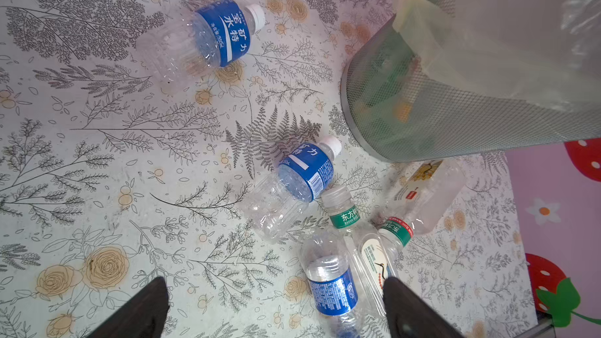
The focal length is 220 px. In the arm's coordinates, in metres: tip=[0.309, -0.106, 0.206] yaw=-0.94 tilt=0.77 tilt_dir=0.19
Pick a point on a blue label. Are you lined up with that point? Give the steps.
Blue label: pixel (224, 15)
Going straight down, the gripper lands at: (215, 241)
Gap right in the image ≈ -0.011 m, after correcting for the viewing angle (in raw pixels, the point is right of the landing spot)
Gap up in the image ≈ 0.238 m
Image right, in the arm's axes = (cos(yaw), sin(yaw)) = (cos(-0.94), sin(-0.94)) = (0.590, -0.808)
Image up, in the arm's axes = (-sin(yaw), cos(yaw)) = (0.808, 0.590)
Move = gap right × image right + gap up × image up = -0.011 × (0.590, -0.808) + 0.238 × (0.808, 0.590) = (0.186, 0.149) m
New position = tip + move = (0.309, -0.106) + (0.186, 0.149) = (0.495, 0.043) m
Length of the move = √(0.186² + 0.149²) = 0.238 m
Lined up (within 0.02 m)? 0.238 ≥ 0.02, so no
